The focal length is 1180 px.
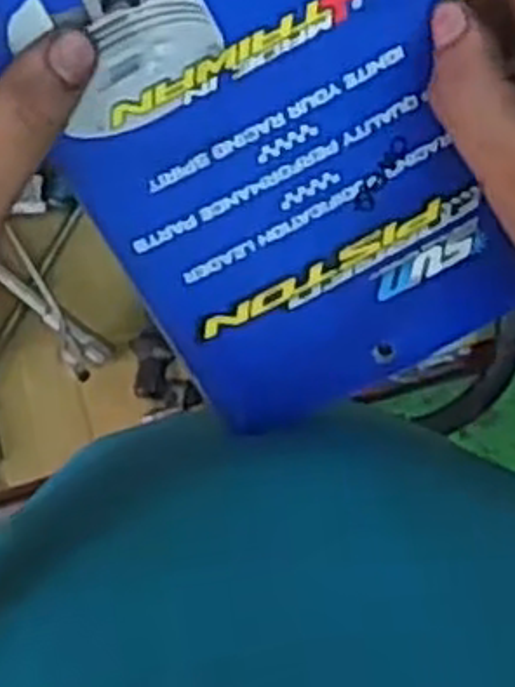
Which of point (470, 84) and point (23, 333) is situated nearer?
point (470, 84)

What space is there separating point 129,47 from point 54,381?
43.8 cm

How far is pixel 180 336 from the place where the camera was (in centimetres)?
38.8

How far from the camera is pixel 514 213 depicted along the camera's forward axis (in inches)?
13.81

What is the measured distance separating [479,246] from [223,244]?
0.300ft

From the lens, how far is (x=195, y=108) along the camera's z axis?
1.117 ft

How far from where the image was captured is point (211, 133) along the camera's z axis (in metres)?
0.347

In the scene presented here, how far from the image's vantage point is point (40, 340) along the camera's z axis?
0.734m

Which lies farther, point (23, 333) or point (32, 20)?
point (23, 333)

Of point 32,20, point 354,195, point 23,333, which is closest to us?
point 32,20

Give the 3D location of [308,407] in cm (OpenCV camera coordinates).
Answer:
(1.8, 2.2, 42.5)

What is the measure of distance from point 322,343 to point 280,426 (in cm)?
3.7

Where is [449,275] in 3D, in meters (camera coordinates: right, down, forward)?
(0.066, -0.024, 0.408)

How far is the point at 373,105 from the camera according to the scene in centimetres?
35.8

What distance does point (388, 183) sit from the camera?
37.8 cm

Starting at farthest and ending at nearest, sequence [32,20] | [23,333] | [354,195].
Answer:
[23,333]
[354,195]
[32,20]

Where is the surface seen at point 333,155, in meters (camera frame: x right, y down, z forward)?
(0.024, -0.059, 0.365)

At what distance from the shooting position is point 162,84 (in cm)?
33.3

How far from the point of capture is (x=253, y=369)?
40.5 cm

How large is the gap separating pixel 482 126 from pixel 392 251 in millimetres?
72

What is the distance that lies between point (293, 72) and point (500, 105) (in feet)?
0.200

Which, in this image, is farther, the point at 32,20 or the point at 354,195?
the point at 354,195

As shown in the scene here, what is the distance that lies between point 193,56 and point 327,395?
0.145 meters
